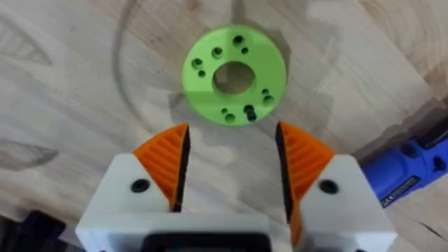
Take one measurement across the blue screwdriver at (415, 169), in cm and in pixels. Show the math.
Physical span ≈ 4.3 cm
Endpoints: (402, 145), (424, 186)
Apparent span = √((424 − 402)² + (186 − 145)²) = 47 px
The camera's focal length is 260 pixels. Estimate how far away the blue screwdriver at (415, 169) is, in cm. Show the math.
Distance = focal length × physical span ÷ apparent span = 260 × 4.3 ÷ 47 = 23.8 cm
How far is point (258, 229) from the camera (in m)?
0.108
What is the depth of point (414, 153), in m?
0.240
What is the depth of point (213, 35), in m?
0.199
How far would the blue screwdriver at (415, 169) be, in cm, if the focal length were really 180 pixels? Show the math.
Distance = focal length × physical span ÷ apparent span = 180 × 4.3 ÷ 47 = 16.5 cm
